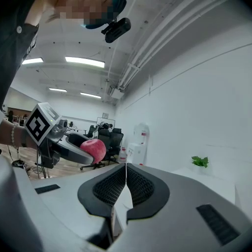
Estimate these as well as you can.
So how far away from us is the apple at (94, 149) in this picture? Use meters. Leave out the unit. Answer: 0.18
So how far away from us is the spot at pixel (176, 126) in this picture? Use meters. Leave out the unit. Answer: 0.94
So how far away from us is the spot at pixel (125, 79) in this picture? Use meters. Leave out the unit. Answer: 2.29
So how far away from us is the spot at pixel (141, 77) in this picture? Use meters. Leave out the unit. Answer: 2.21
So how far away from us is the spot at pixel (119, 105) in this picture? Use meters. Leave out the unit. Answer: 4.15
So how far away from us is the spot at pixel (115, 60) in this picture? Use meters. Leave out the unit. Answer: 2.09
